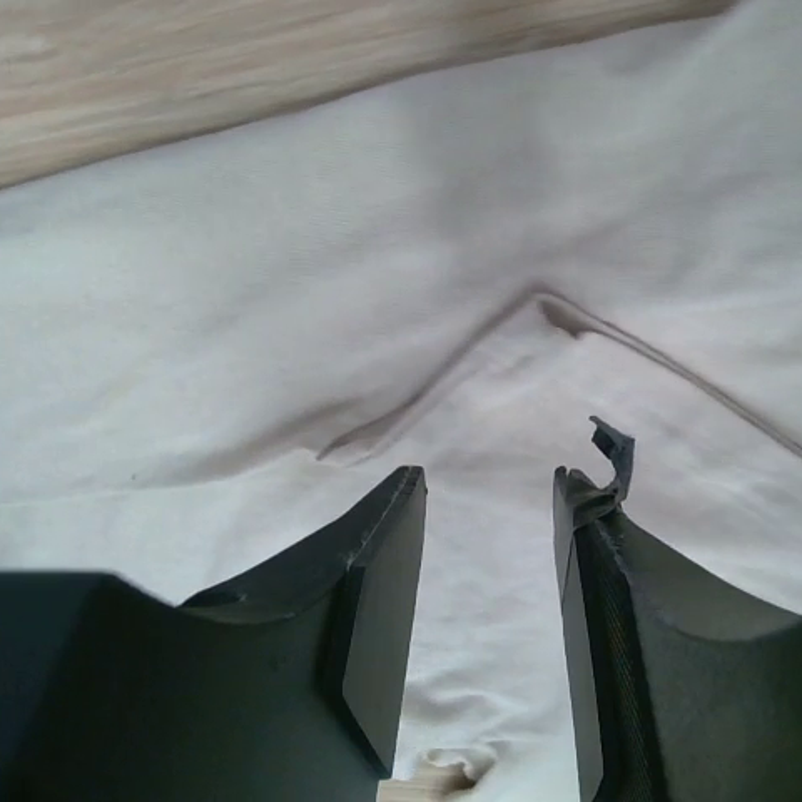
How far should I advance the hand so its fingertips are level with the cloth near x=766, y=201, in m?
0.069 meters
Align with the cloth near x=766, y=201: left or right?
right
